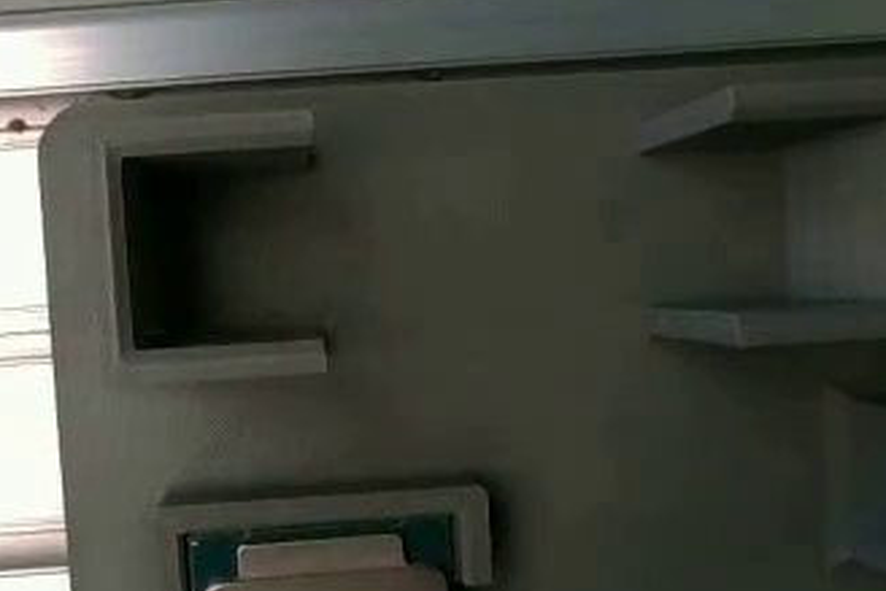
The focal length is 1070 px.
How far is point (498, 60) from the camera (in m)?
0.197
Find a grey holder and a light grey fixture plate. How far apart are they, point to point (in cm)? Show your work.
Grey holder: pixel (838, 165), depth ~ 17.6 cm
Light grey fixture plate: pixel (484, 236), depth ~ 19.3 cm
Gap across the image ~ 5.6 cm
Depth gap = 19.3 - 17.6 = 1.7 cm
Distance = sqrt(gap across the image**2 + depth gap**2) = sqrt(5.6**2 + 1.7**2) = 5.9 cm
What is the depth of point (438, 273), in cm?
19.3
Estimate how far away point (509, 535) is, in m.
0.197
